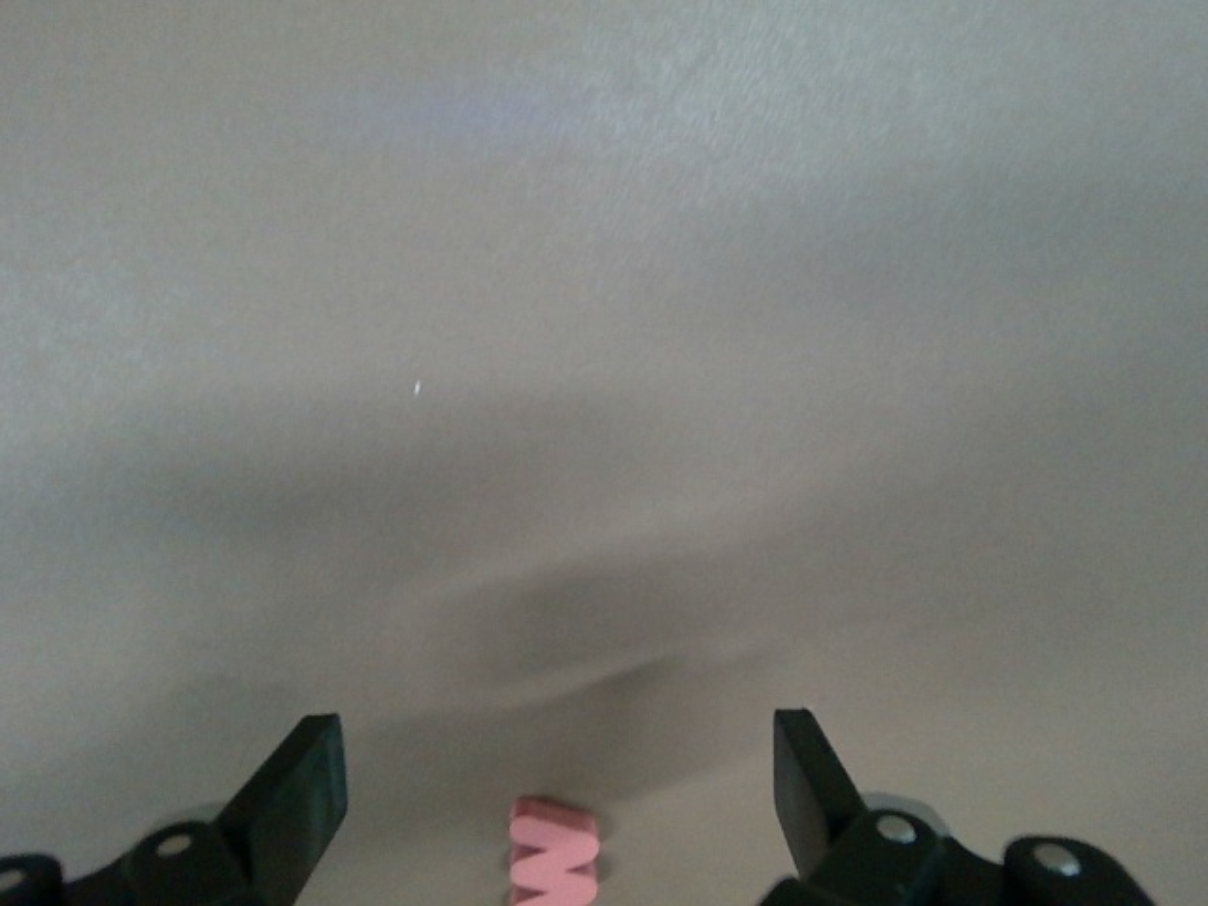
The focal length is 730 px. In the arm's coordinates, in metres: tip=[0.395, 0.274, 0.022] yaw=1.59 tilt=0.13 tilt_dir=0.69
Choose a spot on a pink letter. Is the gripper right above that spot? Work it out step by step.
Pink letter: at (555, 854)
Going straight down, the gripper lands at: (557, 660)
Offset right in the picture ≈ -0.002 m
Offset up in the picture ≈ -0.053 m
Picture right, in the arm's axes = (cos(yaw), sin(yaw)) = (cos(1.59), sin(1.59)) = (-0.019, 1.000)
Picture up, in the arm's axes = (-sin(yaw), cos(yaw)) = (-1.000, -0.019)
Move = offset right * picture right + offset up * picture up = -0.002 * (-0.019, 1.000) + (-0.053) * (-1.000, -0.019) = (0.053, -0.001) m
New position = tip + move = (0.395, 0.274) + (0.053, -0.001) = (0.448, 0.273) m
Length of the move = sqrt(0.053^2 + (-0.001)^2) = 0.053 m
Lined up (within 0.02 m)? 0.053 >= 0.02, so no
